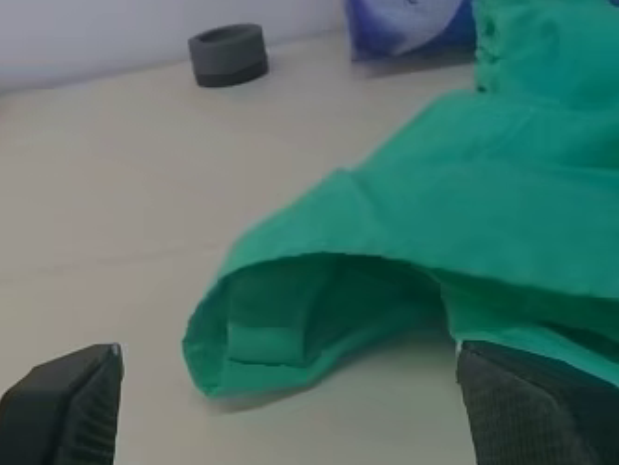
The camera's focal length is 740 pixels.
Prompt: Depth comparison between point (289, 320) and point (378, 49): which is farther?
Response: point (378, 49)

Prompt: Depth comparison between point (387, 205) and point (618, 432): which is farther?
Response: point (387, 205)

Prompt: Depth comparison between point (601, 438) and point (612, 23): which is farther?
Response: point (612, 23)

Prompt: How far off is point (387, 205) from point (289, 320) (millimeters)?
Response: 50

